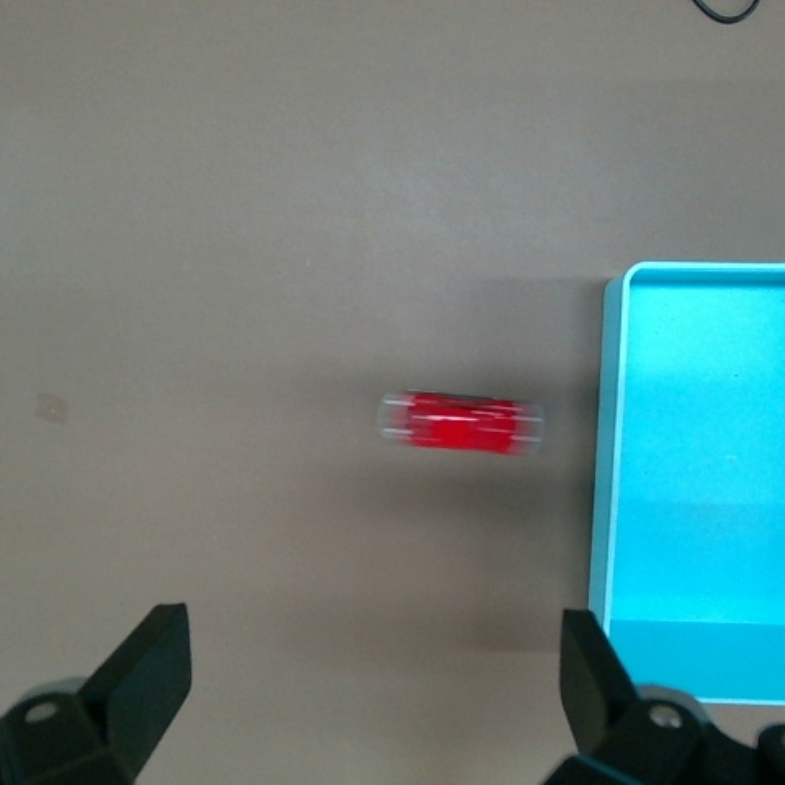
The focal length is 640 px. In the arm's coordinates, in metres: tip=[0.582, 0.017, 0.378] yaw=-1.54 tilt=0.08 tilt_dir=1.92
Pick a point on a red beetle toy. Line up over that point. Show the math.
Red beetle toy: at (463, 422)
Going straight down, the gripper lands at: (438, 409)
Error right in the image: about 0.020 m
Error up in the image: about -0.010 m
Image right, in the arm's axes = (cos(yaw), sin(yaw)) = (cos(-1.54), sin(-1.54)) = (0.031, -1.000)
Image up, in the arm's axes = (-sin(yaw), cos(yaw)) = (1.000, 0.031)
Move = error right * image right + error up * image up = 0.020 * (0.031, -1.000) + (-0.010) * (1.000, 0.031) = (-0.009, -0.020) m
Goal = tip + move = (0.582, 0.017) + (-0.009, -0.020) = (0.573, -0.003) m
Distance to move = sqrt((-0.009)^2 + (-0.020)^2) = 0.022 m
Lined up before moving (within 0.02 m)? 0.022 >= 0.02, so no
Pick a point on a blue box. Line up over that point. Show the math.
Blue box: at (609, 460)
Going straight down, the gripper lands at: (438, 409)
Error right in the image: about 0.129 m
Error up in the image: about -0.035 m
Image right, in the arm's axes = (cos(yaw), sin(yaw)) = (cos(-1.54), sin(-1.54)) = (0.031, -1.000)
Image up, in the arm's axes = (-sin(yaw), cos(yaw)) = (1.000, 0.031)
Move = error right * image right + error up * image up = 0.129 * (0.031, -1.000) + (-0.035) * (1.000, 0.031) = (-0.031, -0.130) m
Goal = tip + move = (0.582, 0.017) + (-0.031, -0.130) = (0.551, -0.113) m
Distance to move = sqrt((-0.031)^2 + (-0.130)^2) = 0.134 m
Lined up before moving (within 0.02 m)? 0.134 >= 0.02, so no
